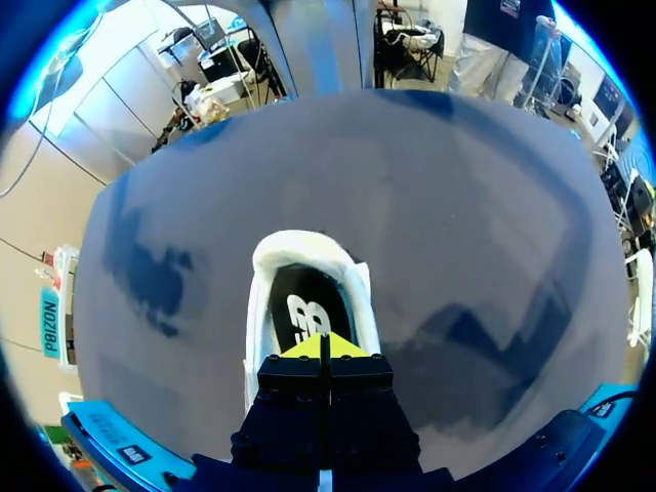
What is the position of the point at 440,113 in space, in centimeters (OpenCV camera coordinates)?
(19.4, -23.4, 27.5)

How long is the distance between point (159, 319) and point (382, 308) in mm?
312

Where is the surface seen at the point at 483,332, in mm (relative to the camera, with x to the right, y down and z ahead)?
(170, 88, 177)

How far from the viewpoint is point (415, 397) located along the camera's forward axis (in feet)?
0.559

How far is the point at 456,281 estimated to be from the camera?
20.0 cm

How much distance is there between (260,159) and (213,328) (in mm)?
243

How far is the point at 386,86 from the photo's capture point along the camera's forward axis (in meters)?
1.377

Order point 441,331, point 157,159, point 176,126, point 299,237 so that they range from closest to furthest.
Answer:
point 299,237 < point 441,331 < point 157,159 < point 176,126

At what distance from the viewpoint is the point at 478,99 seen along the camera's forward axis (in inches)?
11.03

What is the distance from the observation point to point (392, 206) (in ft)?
0.778

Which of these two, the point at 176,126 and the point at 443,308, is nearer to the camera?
the point at 443,308

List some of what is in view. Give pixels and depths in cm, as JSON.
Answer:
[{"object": "dark insole", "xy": [304, 311], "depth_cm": 14.0}]

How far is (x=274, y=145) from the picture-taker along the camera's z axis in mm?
298

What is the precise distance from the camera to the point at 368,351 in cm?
11.7

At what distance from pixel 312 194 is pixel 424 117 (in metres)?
0.231

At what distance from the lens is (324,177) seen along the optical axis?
0.263m

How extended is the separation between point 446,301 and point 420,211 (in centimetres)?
10.5

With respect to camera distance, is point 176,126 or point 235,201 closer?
point 235,201
